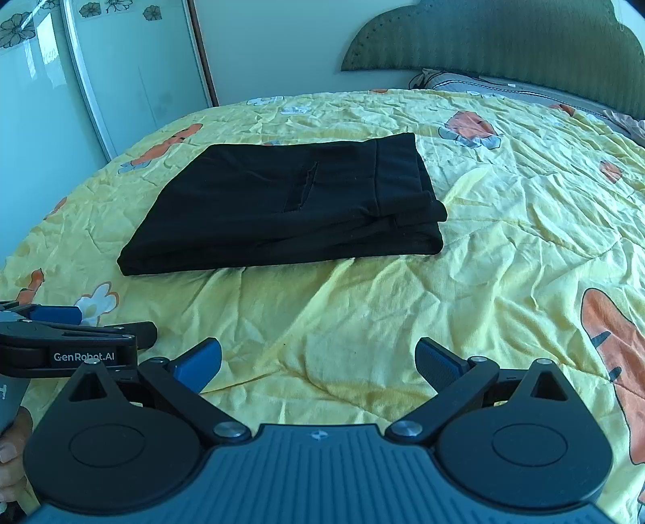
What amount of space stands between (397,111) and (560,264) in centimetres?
43.6

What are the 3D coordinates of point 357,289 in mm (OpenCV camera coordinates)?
(26, 14, 203)

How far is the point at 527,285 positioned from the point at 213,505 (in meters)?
0.22

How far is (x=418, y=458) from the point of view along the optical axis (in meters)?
0.05

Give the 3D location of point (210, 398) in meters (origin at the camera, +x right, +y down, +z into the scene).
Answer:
(-0.062, 0.074, 0.153)

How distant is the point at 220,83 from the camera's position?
4.620ft

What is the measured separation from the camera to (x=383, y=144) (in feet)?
0.94

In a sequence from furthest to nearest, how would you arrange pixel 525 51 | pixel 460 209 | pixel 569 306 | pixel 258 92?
pixel 258 92, pixel 525 51, pixel 460 209, pixel 569 306

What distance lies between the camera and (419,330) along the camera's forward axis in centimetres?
17.1

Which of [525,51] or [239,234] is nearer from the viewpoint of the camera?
[239,234]

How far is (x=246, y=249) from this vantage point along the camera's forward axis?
0.732ft

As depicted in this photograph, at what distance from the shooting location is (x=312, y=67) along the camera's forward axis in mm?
1272

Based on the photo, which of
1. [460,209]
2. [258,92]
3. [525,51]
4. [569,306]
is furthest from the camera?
[258,92]

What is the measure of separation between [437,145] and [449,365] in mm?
353

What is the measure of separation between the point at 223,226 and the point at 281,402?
0.463 ft

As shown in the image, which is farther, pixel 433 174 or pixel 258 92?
pixel 258 92

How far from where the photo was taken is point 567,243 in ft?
0.65

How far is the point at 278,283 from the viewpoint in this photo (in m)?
0.22

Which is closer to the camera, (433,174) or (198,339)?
(198,339)

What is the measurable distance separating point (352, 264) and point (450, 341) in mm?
92

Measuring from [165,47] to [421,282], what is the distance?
61.48 inches

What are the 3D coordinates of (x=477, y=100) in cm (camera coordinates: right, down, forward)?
(37.4, -39.4, 55.8)

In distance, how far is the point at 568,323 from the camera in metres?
0.15
